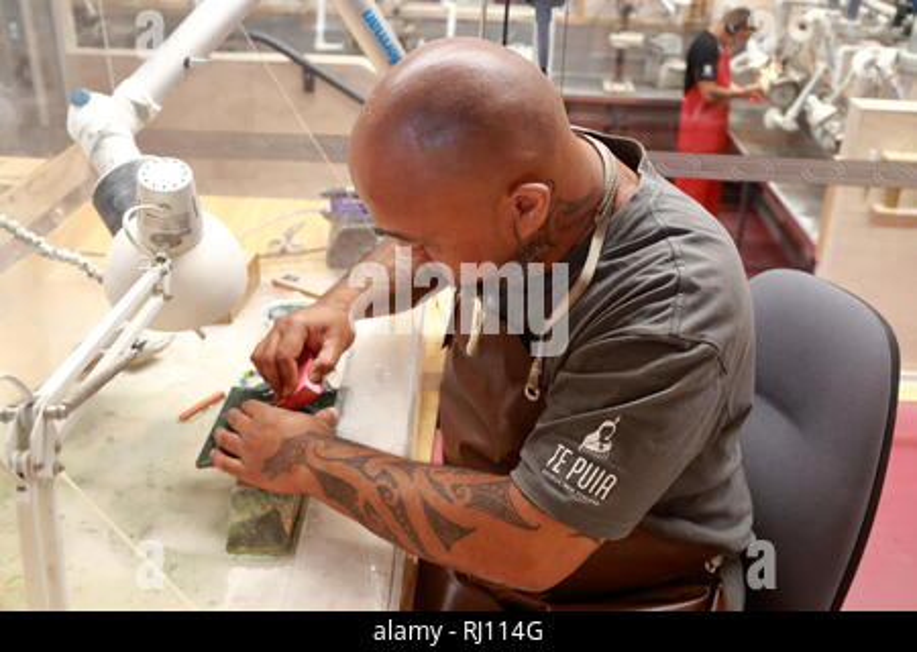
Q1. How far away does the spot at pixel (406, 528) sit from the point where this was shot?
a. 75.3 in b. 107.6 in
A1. a

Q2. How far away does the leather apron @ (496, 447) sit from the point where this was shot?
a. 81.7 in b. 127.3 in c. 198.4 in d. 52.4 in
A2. a

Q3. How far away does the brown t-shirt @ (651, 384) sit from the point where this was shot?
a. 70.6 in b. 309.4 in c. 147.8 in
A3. a

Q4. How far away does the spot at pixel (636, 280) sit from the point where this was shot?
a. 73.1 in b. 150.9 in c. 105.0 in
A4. a

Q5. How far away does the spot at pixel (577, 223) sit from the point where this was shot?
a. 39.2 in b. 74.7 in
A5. b

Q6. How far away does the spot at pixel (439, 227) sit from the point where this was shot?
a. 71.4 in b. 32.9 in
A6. a

